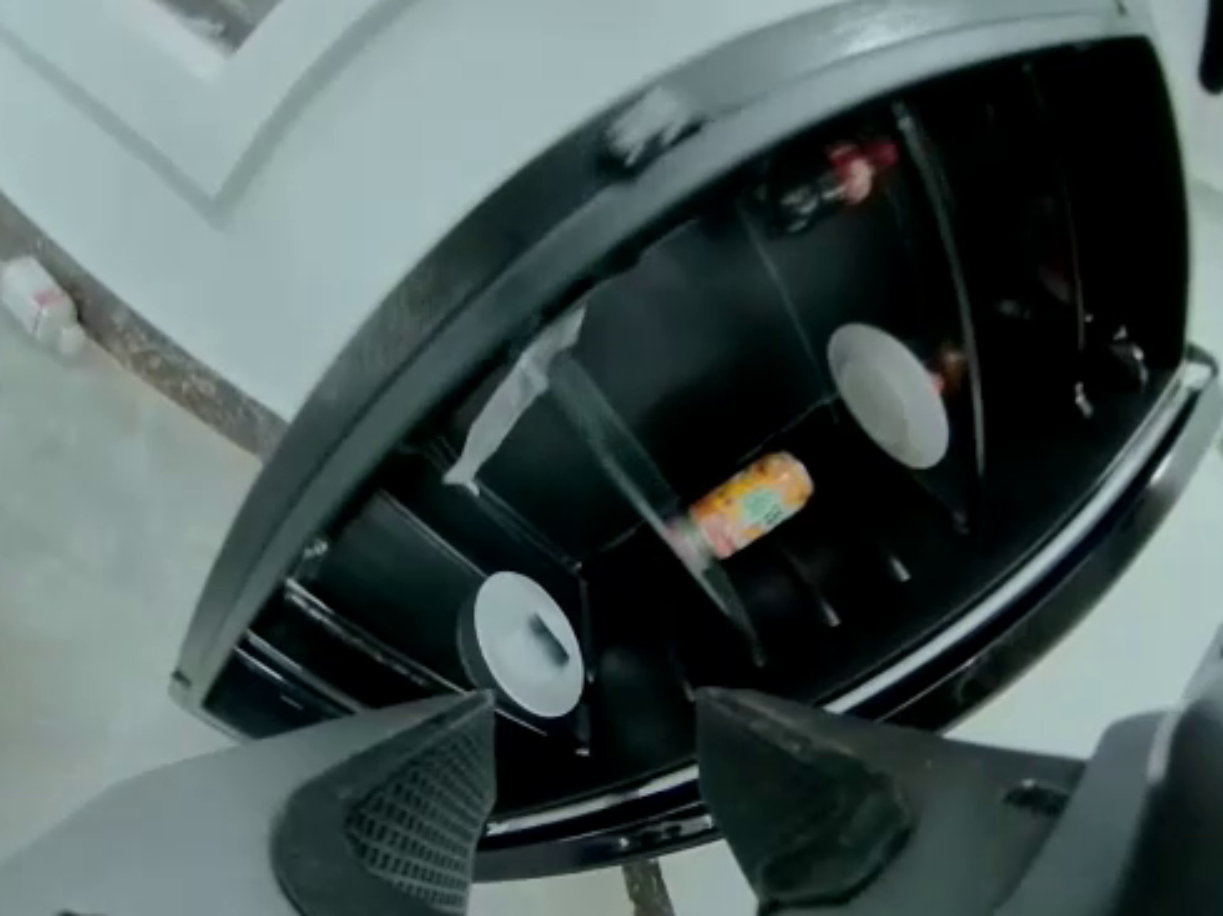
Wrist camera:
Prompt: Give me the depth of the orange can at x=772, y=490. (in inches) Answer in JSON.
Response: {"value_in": 12.5}

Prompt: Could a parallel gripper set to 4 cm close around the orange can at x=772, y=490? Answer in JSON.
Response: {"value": false}

